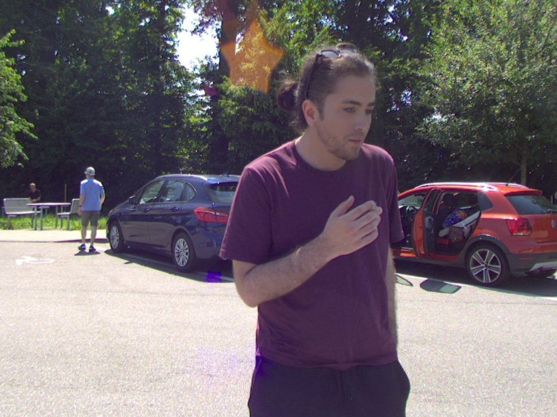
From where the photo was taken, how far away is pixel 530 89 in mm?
17373

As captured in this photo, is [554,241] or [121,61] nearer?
[554,241]

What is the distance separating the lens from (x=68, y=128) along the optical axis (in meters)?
24.2

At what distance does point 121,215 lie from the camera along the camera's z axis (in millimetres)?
11685

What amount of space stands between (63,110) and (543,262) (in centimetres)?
2180

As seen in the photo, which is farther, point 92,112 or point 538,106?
point 92,112

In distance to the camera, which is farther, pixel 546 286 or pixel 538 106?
pixel 538 106

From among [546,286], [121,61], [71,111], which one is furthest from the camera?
[121,61]

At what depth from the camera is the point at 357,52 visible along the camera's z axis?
158cm

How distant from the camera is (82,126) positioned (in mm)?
25602

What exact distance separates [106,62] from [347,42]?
29742 mm

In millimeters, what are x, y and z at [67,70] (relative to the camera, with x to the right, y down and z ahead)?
(-9678, -6089, 24880)

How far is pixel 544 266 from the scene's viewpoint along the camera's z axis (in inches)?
346

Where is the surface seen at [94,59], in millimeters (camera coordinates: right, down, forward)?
(-9743, -7580, 28899)

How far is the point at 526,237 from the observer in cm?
848

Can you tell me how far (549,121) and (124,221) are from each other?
41.8 ft

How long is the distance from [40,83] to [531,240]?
24290 mm

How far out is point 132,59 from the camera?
2661 cm

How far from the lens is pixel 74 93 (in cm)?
2631

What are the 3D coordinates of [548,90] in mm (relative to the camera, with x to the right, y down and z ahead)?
(7513, -3250, 16981)

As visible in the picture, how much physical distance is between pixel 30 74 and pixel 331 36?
27011 mm

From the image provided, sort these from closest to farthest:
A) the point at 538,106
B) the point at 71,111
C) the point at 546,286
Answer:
the point at 546,286, the point at 538,106, the point at 71,111

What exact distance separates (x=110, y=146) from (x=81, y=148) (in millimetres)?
5975
